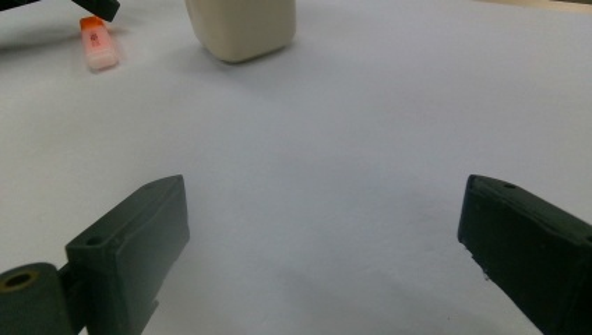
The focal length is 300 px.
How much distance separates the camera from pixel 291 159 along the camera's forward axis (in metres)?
0.18

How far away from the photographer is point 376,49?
265 mm

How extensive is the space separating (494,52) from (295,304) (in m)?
0.26

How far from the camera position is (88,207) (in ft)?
0.54

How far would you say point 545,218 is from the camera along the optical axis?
0.07m

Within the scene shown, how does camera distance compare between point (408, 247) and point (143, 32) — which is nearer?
point (408, 247)

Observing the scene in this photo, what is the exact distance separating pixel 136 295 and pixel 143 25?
364mm

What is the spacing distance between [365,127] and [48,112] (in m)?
0.24

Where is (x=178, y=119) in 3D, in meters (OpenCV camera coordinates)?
(-0.083, -0.034, 0.213)

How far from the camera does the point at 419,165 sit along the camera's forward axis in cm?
16.8

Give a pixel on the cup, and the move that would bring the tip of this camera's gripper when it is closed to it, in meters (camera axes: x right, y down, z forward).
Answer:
(240,27), offset (-0.052, -0.116, 0.124)

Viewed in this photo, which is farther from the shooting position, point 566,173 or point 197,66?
point 197,66

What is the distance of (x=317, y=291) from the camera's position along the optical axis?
124 millimetres

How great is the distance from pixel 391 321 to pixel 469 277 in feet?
0.13

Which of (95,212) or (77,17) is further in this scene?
(77,17)

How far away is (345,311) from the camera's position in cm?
11.8

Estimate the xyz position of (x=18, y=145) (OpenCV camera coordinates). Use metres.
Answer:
(-0.189, -0.014, 0.205)

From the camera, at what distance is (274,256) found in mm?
137
